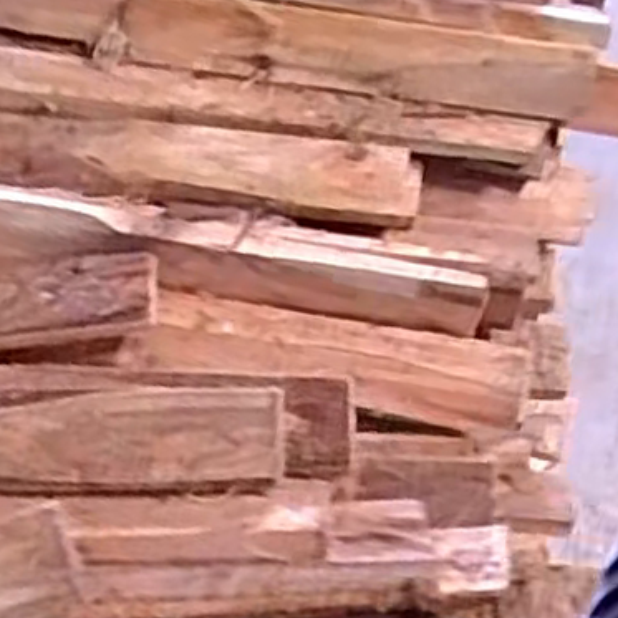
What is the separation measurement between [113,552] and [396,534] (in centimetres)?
15.5

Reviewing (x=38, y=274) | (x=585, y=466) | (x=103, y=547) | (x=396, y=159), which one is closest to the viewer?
(x=103, y=547)

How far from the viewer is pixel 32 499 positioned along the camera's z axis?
628mm

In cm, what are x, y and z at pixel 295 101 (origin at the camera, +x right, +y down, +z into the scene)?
(-1.0, -15.0, 78.6)

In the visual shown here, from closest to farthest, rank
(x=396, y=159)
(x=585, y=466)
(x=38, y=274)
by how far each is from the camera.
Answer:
1. (x=38, y=274)
2. (x=396, y=159)
3. (x=585, y=466)

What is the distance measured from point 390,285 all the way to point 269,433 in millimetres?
146

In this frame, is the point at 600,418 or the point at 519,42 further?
the point at 600,418

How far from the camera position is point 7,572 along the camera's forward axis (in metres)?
0.580

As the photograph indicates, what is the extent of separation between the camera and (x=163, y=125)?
29.95 inches

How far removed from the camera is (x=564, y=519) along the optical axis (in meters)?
0.750

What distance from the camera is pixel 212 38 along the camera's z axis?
2.585 feet

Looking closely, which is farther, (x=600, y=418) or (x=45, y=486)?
(x=600, y=418)

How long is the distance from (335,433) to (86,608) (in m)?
0.161

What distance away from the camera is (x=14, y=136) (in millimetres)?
762

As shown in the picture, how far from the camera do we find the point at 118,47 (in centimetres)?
79.4

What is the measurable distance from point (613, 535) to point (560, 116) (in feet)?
2.200

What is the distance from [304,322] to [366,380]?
0.054m

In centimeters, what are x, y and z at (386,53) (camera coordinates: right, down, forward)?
(5.6, -18.6, 78.4)

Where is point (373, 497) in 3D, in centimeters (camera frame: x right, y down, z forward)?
(4.0, 11.3, 67.4)

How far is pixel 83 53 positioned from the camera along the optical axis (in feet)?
2.720

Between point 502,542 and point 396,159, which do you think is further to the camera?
point 396,159

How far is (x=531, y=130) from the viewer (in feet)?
2.543

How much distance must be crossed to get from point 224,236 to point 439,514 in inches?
8.74
